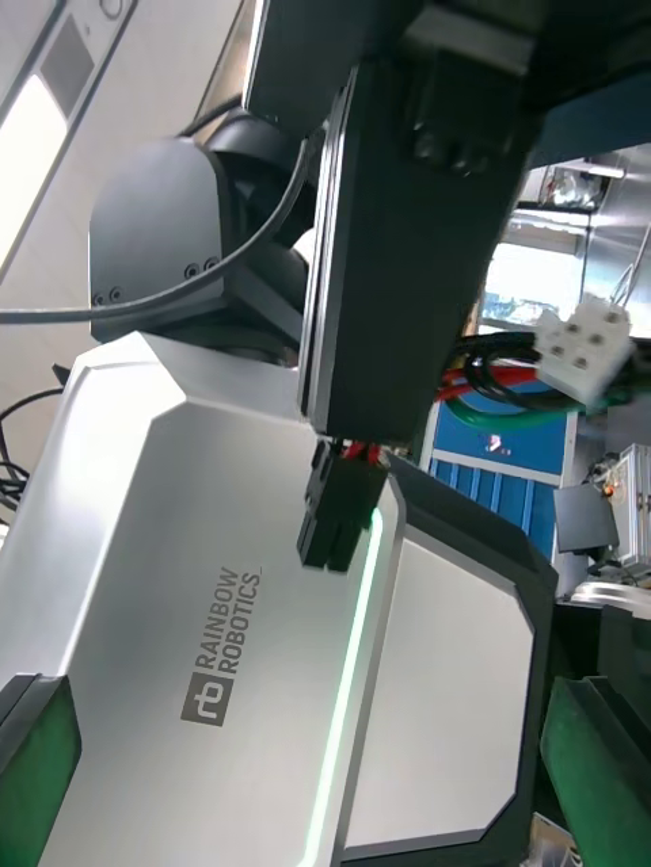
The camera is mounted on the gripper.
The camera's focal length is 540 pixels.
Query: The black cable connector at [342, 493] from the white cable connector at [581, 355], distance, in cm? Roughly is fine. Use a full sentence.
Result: In the real scene, the black cable connector at [342, 493] and the white cable connector at [581, 355] are separated by 5cm, point to point.
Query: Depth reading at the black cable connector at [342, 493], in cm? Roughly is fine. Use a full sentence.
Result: By my estimate, the black cable connector at [342, 493] is 10cm from the camera.
